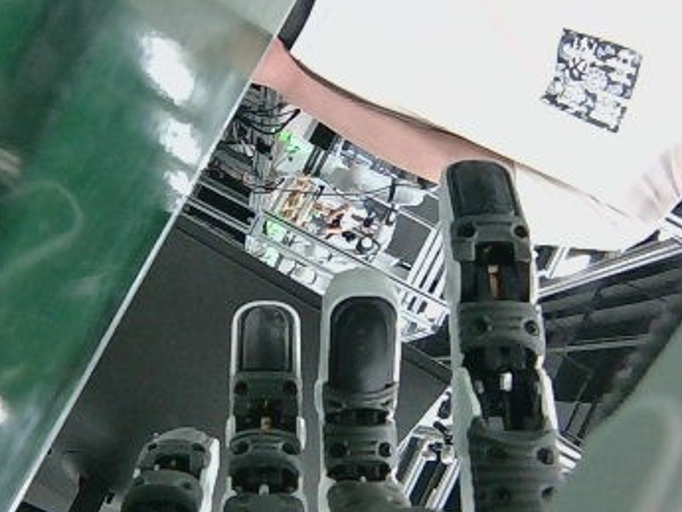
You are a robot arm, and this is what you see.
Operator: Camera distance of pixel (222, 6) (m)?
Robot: 0.183 m
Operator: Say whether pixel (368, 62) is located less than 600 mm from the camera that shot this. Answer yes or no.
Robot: no
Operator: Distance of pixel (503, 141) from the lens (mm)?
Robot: 1360 mm
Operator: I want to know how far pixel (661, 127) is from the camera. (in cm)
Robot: 137.0 cm
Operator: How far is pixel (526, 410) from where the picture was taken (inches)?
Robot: 7.2 in
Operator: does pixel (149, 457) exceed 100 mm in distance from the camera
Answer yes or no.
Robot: yes
